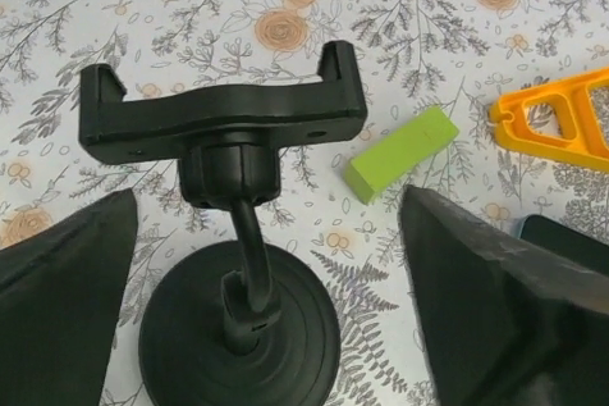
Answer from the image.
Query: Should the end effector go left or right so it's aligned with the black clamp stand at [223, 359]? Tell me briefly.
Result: For the black clamp stand at [223, 359], it's left.
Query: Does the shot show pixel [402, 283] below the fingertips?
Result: Yes.
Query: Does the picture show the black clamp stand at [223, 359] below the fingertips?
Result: Yes.
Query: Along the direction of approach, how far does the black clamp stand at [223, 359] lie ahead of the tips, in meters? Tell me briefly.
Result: The black clamp stand at [223, 359]: 0.014 metres.
